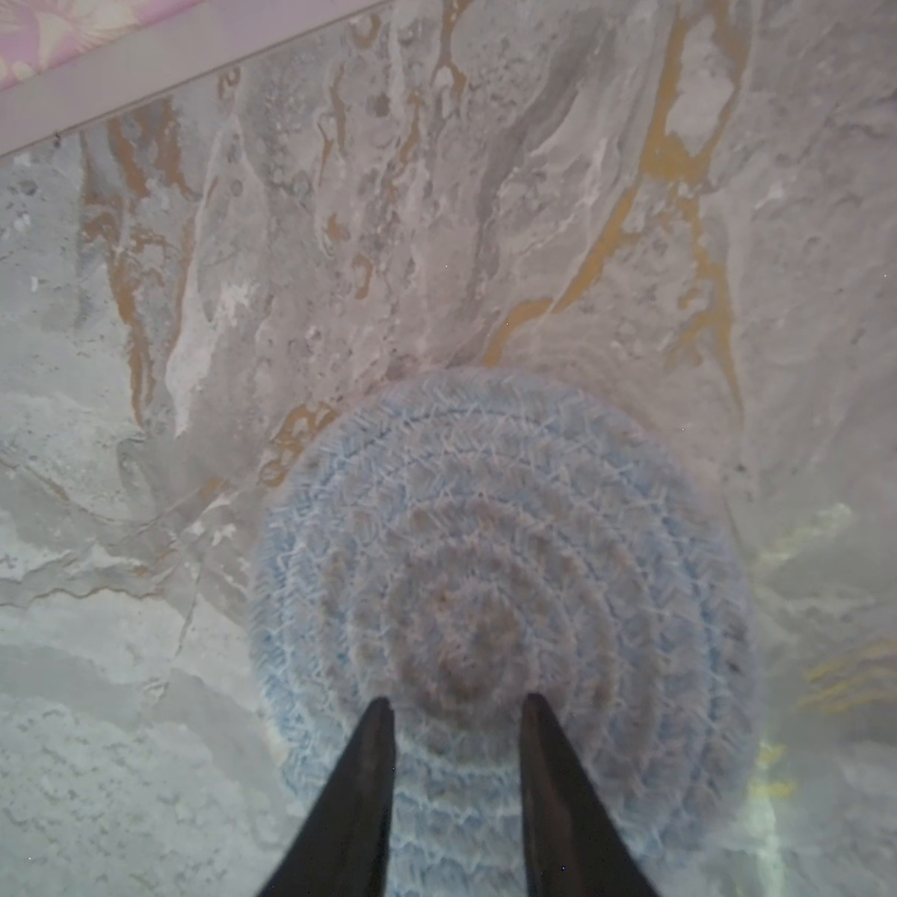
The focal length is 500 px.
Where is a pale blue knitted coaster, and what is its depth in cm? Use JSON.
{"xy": [501, 590], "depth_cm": 10.6}
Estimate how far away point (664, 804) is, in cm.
9.8
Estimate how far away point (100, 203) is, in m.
0.134
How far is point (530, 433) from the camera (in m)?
0.106
